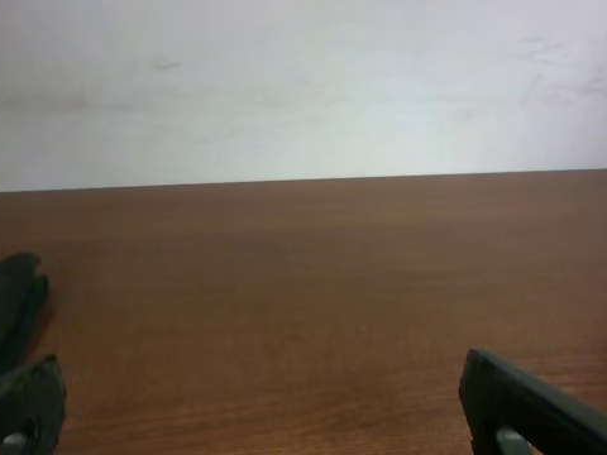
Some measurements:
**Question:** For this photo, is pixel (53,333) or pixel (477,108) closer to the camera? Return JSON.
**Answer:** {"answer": "pixel (53,333)"}

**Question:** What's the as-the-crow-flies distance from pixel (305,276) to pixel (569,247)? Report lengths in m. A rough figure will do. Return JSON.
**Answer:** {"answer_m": 0.33}

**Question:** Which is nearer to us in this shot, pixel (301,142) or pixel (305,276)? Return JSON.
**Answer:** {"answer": "pixel (305,276)"}

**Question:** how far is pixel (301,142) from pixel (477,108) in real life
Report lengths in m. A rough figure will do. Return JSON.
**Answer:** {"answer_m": 0.28}

